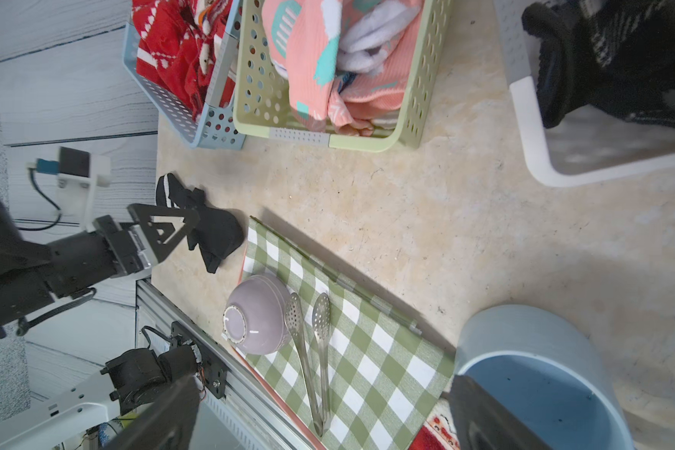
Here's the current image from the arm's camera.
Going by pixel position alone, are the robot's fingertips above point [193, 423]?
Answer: Yep.
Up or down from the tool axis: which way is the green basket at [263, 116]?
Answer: Up.
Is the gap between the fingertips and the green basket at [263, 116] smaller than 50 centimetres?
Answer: Yep.
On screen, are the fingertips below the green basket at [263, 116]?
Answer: Yep.
